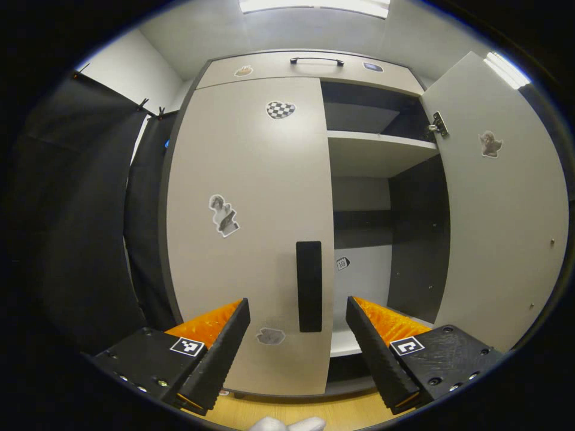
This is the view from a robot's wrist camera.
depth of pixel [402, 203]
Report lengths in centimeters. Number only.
45.6
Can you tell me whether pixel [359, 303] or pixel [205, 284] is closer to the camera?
pixel [359, 303]
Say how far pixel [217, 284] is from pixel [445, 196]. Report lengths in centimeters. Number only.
42.9
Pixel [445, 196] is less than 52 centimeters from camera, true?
yes
